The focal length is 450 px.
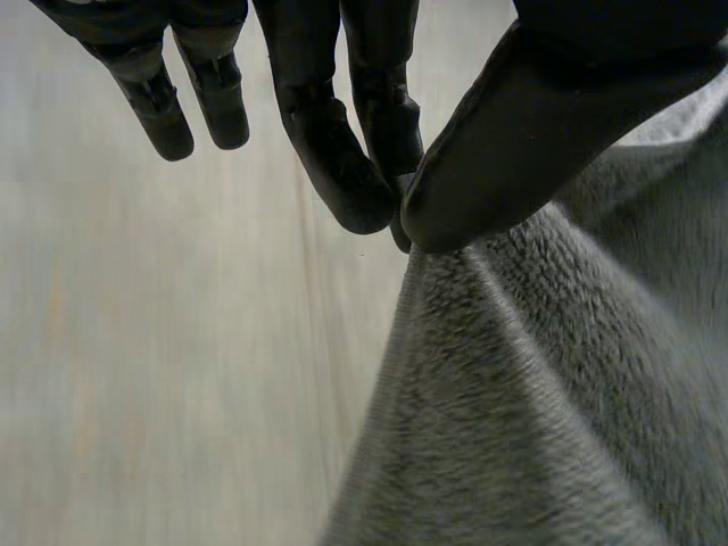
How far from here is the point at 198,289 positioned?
0.649 metres

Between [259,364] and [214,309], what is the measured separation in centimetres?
10.4

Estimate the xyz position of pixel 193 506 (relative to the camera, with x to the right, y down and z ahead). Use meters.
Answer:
(-0.210, 0.282, 0.542)

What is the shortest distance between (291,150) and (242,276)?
0.257m

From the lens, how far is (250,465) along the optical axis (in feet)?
1.889

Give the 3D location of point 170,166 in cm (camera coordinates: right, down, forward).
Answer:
(-31.3, -17.7, 71.4)

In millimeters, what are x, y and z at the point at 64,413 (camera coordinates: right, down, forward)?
(-372, 169, 548)

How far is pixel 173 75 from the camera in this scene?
2.579ft

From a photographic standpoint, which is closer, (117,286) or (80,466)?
(80,466)

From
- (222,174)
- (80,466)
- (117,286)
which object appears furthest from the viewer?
(222,174)

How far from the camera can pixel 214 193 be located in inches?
28.20

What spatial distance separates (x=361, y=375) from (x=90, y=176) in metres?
0.510

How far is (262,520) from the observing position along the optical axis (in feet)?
1.820

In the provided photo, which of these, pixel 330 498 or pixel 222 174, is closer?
pixel 330 498

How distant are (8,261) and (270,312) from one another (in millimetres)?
358

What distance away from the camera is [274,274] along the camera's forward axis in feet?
2.255

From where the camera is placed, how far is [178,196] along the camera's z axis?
27.51 inches

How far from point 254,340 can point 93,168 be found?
0.368 meters

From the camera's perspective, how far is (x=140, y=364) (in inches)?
23.26

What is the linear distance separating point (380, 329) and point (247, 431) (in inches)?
9.55

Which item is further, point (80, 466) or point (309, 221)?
point (309, 221)

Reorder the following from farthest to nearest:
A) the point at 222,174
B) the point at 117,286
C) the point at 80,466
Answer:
the point at 222,174 → the point at 117,286 → the point at 80,466

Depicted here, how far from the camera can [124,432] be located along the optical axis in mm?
556
